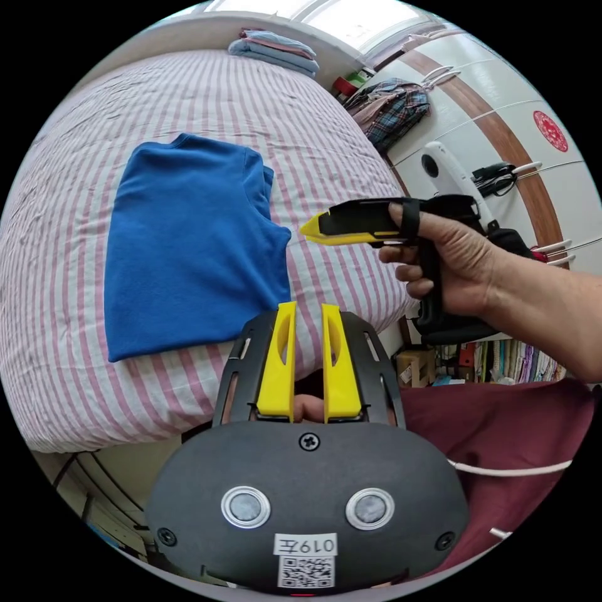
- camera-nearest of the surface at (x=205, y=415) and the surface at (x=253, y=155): surface at (x=205, y=415)
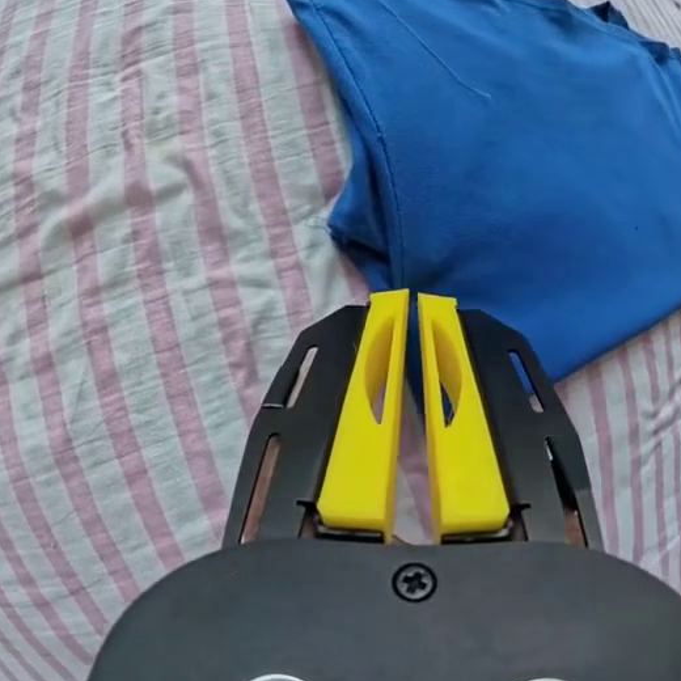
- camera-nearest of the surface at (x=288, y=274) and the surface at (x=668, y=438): surface at (x=288, y=274)
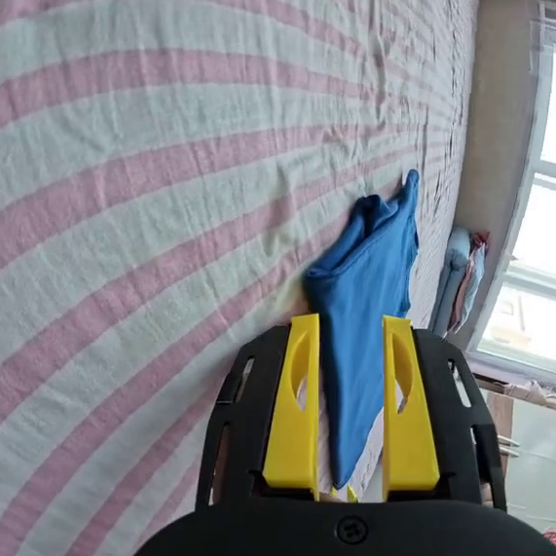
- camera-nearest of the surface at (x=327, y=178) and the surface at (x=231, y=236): surface at (x=231, y=236)
